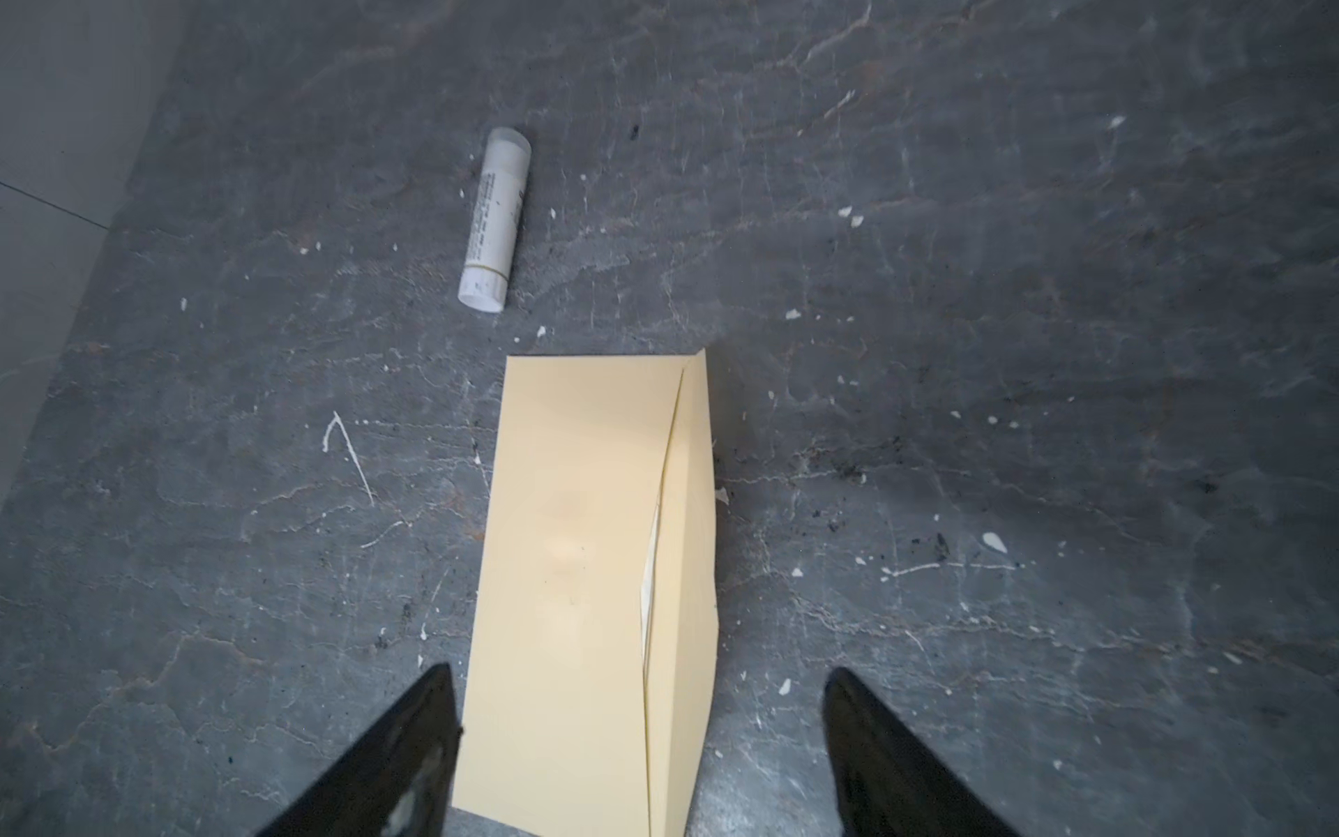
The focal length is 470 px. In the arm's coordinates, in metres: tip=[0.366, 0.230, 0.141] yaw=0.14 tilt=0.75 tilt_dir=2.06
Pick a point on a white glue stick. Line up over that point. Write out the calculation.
White glue stick: pixel (496, 220)
Going straight down, the gripper lands at: (720, 599)
Offset right in the picture ≈ -0.114 m
Offset up in the picture ≈ 0.191 m
Picture right, in the arm's axes = (cos(yaw), sin(yaw)) = (cos(0.14), sin(0.14)) = (0.990, 0.140)
Picture up, in the arm's axes = (-sin(yaw), cos(yaw)) = (-0.140, 0.990)
Move = offset right × picture right + offset up × picture up = -0.114 × (0.990, 0.140) + 0.191 × (-0.140, 0.990) = (-0.140, 0.173) m
New position = tip + move = (0.366, 0.230) + (-0.140, 0.173) = (0.226, 0.403) m
Distance to move = √((-0.140)² + 0.173²) = 0.223 m
Lined up already (within 0.02 m)? 0.223 ≥ 0.02, so no
